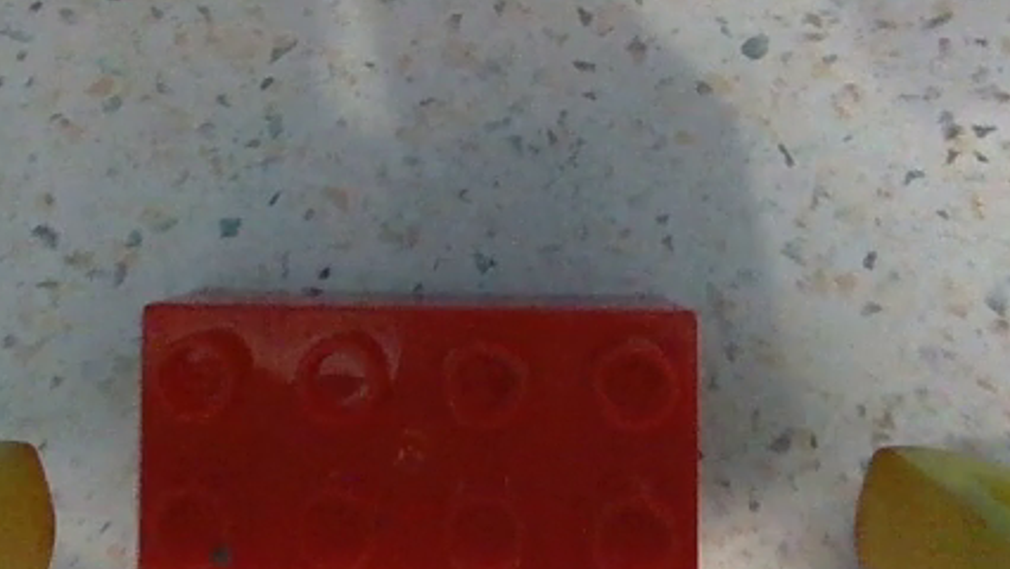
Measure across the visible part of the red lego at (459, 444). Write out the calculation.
Actual span ≈ 6.3 cm
Edges: (140, 435), (700, 452)
Apparent span = √((700 − 140)² + (452 − 435)²) = 560 px
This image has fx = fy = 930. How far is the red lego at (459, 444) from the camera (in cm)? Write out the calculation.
Distance = focal length × actual span ÷ apparent span = 930 × 6.3 ÷ 560 = 10.5 cm
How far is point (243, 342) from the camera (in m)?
0.10
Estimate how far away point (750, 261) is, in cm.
12.1
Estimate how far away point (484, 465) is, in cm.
10.2
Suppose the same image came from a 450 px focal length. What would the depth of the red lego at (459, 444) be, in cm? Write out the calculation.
Distance = focal length × actual span ÷ apparent span = 450 × 6.3 ÷ 560 = 5.1 cm
